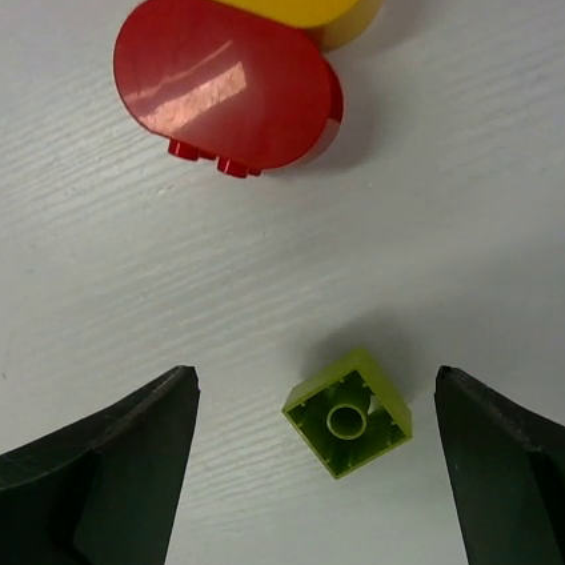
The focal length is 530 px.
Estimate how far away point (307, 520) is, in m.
0.213
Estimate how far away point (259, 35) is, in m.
0.138
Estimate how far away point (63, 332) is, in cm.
20.7
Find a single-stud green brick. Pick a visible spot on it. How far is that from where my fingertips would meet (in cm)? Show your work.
Where the fingertips would meet: at (314, 377), depth ~ 14.9 cm
Single-stud green brick: at (347, 412), depth ~ 18.5 cm
Forward = object depth - fingertip depth = 18.5 - 14.9 = 3.6 cm
Right of the fingertips ~ 1.2 cm
Down from the fingertips ~ 1.7 cm
Total distance = sqrt(forward**2 + right**2 + down**2) = sqrt(3.6**2 + 1.2**2 + 1.7**2) = 4.2 cm
